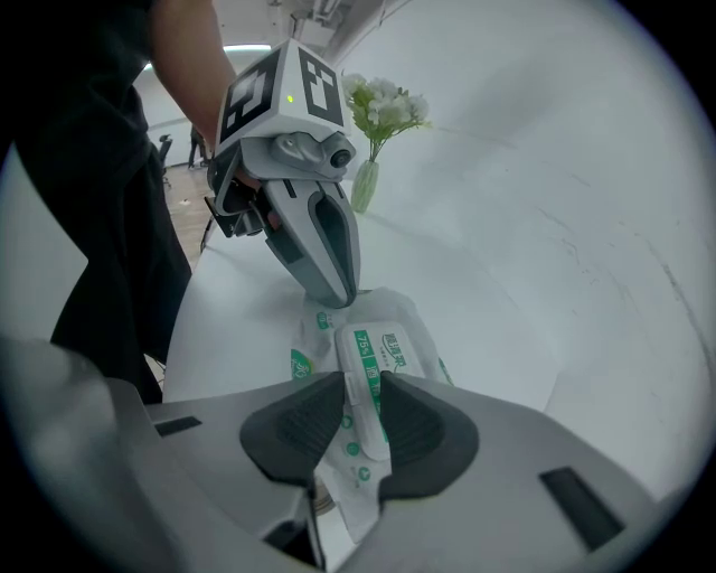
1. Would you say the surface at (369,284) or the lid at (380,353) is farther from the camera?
The surface at (369,284)
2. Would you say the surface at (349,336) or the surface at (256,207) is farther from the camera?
The surface at (349,336)
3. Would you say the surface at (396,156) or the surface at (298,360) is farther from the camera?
The surface at (396,156)
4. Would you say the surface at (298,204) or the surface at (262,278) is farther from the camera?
The surface at (262,278)
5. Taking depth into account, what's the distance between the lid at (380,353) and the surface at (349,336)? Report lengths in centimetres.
2.9 centimetres
